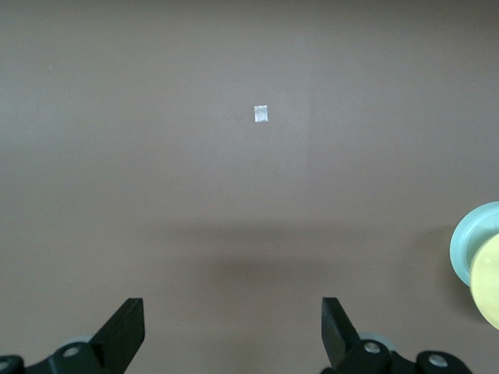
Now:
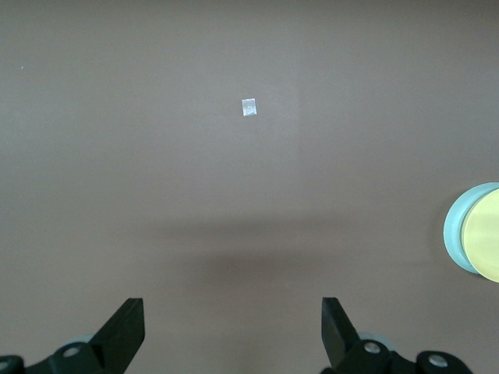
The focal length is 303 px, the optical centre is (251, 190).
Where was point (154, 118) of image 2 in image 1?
[169, 119]
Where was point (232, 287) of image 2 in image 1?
[235, 288]
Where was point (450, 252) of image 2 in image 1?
[455, 268]
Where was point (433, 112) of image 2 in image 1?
[444, 127]
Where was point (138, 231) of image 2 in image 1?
[148, 227]
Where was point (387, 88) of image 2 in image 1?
[398, 101]
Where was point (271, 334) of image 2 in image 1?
[271, 337]
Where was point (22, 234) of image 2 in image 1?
[40, 223]
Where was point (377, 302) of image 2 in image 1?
[379, 314]
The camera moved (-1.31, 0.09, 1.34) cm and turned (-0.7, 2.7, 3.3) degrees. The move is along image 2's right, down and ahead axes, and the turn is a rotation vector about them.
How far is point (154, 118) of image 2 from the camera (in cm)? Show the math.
In image 1: (169, 119)
Lens distortion: small
Corrected for the turn = (169, 119) rotated by (0.7, -2.7, -3.3) degrees = (149, 119)
Disparity in x = 149 - 154 = -5 px, too small to triangulate
Depth ≈ 55.6 cm
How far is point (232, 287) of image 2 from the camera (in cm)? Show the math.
In image 1: (235, 288)
Lens distortion: small
Corrected for the turn = (235, 288) rotated by (0.7, -2.7, -3.3) degrees = (226, 285)
Disparity in x = 226 - 232 = -6 px, too small to triangulate
Depth ≈ 60.2 cm
